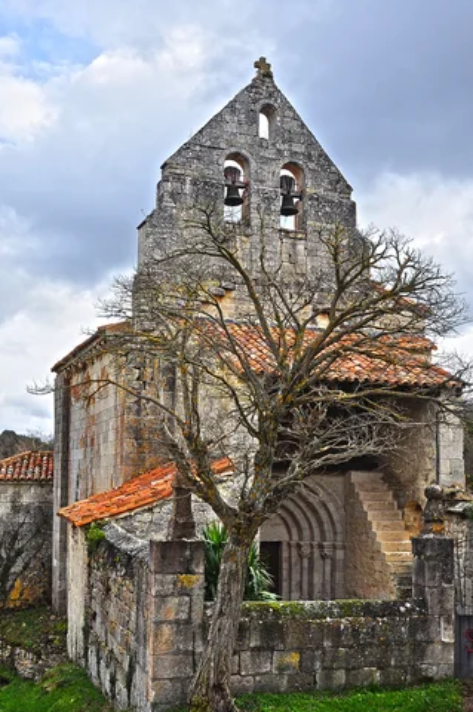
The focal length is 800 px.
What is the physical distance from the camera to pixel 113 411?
50.6 ft

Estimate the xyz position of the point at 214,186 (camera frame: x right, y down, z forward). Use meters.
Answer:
(-0.43, -3.30, 15.61)

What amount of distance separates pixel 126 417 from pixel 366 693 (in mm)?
7128

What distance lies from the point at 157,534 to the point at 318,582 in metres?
5.47

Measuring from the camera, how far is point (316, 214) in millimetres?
16453

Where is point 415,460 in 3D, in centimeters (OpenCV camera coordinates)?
(331, 193, 1473)

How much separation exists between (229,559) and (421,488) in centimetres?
693

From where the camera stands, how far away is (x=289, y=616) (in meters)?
9.01

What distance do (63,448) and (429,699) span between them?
1265 cm

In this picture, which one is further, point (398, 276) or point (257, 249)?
point (257, 249)

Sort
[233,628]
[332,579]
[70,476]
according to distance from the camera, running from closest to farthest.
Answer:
[233,628] < [332,579] < [70,476]

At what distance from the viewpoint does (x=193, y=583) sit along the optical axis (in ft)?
28.4

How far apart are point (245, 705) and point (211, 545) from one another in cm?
202

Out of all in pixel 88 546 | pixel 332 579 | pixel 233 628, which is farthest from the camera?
pixel 332 579

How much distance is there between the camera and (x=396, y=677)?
30.6 feet

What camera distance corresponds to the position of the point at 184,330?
31.9 ft

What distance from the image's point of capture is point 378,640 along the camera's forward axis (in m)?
9.32

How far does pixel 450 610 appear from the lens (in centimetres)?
963

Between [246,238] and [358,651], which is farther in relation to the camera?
[246,238]

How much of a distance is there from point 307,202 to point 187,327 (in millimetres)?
7346

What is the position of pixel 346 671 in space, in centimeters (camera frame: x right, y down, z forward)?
(126, 362, 914)

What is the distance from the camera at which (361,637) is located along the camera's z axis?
9235 mm
